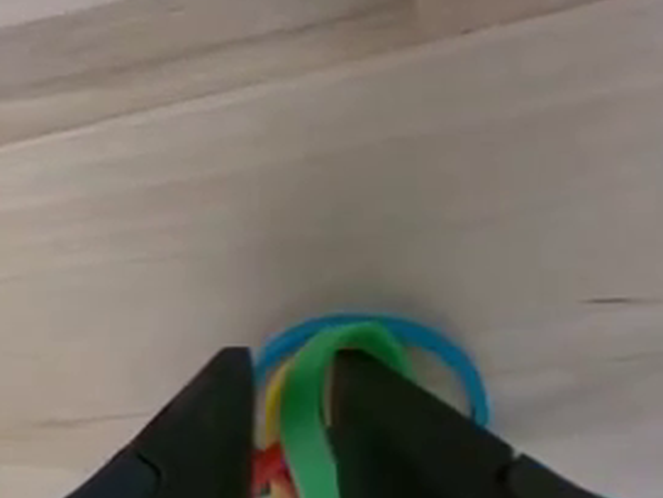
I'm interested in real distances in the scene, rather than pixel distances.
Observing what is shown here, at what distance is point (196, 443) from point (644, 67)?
0.228ft

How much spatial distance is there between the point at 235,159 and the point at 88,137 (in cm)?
2.1

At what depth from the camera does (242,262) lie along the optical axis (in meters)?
0.11

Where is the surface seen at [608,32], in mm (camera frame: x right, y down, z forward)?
(32, -26, 100)

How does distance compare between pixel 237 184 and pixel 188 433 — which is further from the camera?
pixel 237 184

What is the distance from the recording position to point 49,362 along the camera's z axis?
123 millimetres

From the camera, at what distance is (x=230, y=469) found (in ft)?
0.23

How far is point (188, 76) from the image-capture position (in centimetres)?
10.5

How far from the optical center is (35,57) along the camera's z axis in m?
0.10

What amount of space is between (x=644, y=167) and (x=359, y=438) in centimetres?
5.0

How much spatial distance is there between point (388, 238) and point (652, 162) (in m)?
0.03

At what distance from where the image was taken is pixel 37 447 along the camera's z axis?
12.9 centimetres

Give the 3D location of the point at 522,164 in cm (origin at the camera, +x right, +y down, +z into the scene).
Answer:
(2.4, -1.1, 10.7)

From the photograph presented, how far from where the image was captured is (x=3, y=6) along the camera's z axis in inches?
4.04

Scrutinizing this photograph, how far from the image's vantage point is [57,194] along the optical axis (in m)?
0.11

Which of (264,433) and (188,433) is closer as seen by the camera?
(188,433)
